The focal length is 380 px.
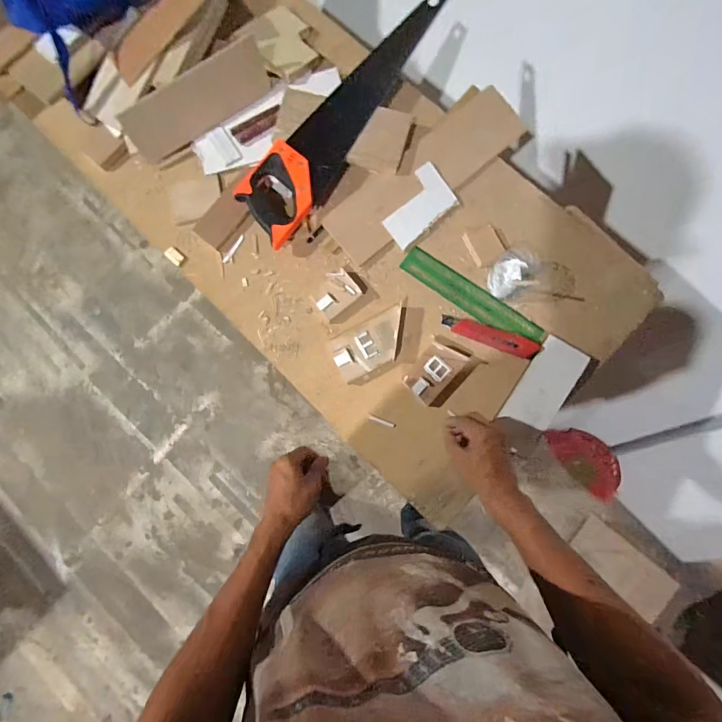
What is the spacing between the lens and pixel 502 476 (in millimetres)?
480

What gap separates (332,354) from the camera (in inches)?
24.70

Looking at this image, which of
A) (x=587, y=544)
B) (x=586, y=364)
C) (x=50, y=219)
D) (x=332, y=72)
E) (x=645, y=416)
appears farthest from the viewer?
(x=50, y=219)

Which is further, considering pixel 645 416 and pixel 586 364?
pixel 645 416

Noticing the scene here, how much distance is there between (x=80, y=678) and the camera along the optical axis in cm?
123.3

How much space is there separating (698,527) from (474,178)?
4.261 ft

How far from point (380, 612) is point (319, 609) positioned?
0.069 meters

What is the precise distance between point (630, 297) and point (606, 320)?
2.13 inches

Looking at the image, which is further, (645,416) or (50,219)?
(50,219)

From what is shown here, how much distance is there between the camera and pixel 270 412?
4.608 feet

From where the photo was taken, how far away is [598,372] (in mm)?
1199

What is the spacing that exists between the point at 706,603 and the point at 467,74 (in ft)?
5.855

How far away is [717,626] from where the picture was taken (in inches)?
48.54

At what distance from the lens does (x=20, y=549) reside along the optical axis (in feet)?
4.301

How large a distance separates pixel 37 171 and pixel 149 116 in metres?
1.370

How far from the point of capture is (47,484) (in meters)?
1.332

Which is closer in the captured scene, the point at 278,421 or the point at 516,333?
the point at 516,333

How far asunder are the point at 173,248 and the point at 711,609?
6.247ft

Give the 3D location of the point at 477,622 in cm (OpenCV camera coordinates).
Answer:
(8.8, 19.8, 28.2)

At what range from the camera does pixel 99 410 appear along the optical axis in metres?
1.390

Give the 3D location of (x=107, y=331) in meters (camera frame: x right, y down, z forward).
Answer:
(-0.971, -0.110, 1.447)

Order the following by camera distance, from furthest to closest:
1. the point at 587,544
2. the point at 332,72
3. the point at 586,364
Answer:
the point at 587,544 → the point at 332,72 → the point at 586,364

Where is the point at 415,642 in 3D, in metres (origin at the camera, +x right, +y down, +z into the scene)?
(0.039, 0.206, 0.270)
